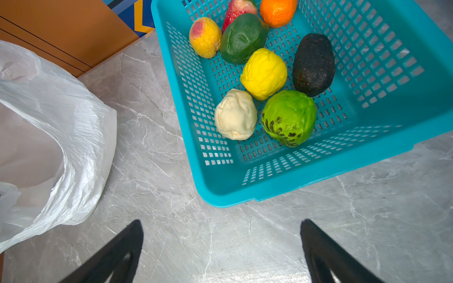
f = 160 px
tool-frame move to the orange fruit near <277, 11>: right: 9 centimeters, up: 15 centimeters and forward: 27 centimeters
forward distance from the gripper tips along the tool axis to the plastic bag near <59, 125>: 20 centimeters
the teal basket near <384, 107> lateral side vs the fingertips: right
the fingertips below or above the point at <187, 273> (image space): above
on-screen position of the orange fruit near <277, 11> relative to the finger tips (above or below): above
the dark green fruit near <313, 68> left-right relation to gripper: right
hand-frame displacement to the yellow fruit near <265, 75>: right: 6 centimeters, up: 6 centimeters and forward: 18 centimeters
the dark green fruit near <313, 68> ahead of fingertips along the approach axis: 17 centimeters
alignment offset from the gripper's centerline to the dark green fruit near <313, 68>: right: 12 centimeters and up: 7 centimeters
